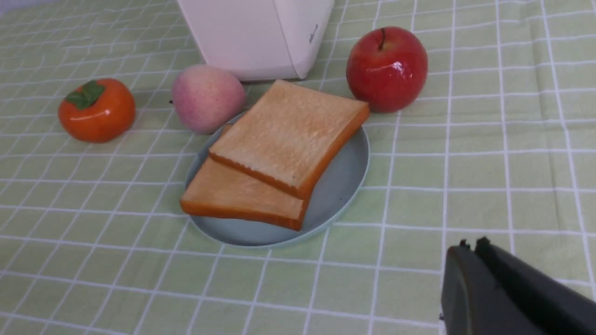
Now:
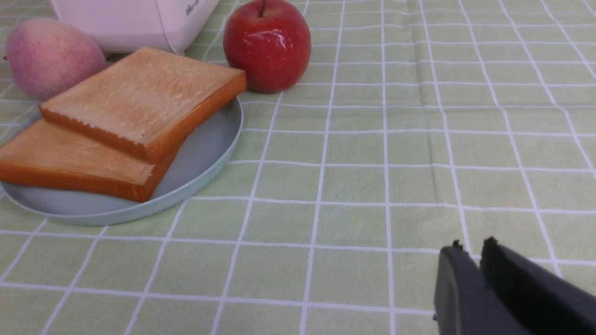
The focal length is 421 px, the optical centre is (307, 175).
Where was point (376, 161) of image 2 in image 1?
[498, 185]
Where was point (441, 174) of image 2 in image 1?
[564, 198]
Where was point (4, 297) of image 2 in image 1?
[209, 308]
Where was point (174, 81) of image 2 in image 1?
[308, 118]
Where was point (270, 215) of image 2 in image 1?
[402, 241]
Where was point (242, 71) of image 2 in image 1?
[366, 103]
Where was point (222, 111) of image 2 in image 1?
[350, 139]
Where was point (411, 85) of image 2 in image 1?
[531, 94]
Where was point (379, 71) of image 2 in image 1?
[496, 79]
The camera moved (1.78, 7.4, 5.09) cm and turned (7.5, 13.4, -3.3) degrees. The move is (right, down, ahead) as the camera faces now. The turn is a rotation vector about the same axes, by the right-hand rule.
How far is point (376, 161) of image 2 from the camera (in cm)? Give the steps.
Same point in image 1: (498, 185)
Lens distortion: small
With the camera's turn undone = (498, 185) rotated by (-7.5, -13.4, 3.3) degrees = (388, 246)
Disparity in y = 246 - 161 = 85 px
Pixels from centre = 246 - 175 = 71 px
Depth = (focal length * move down - pixels from centre * move ahead) / disparity = (421 * 7.4 - 71 * 5.09) / 85 = (3115.4 - 361.39) / 85 = 2754.01 / 85 = 32.4 cm
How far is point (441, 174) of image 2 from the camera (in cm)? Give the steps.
Same point in image 1: (564, 198)
Lens distortion: small
With the camera's turn undone = (564, 198) rotated by (-7.5, -13.4, 3.3) degrees = (444, 260)
Disparity in y = 260 - 174 = 86 px
Pixels from centre = 260 - 175 = 85 px
Depth = (focal length * move down - pixels from centre * move ahead) / disparity = (421 * 7.4 - 85 * 5.09) / 86 = (3115.4 - 432.65) / 86 = 2682.75 / 86 = 31.2 cm
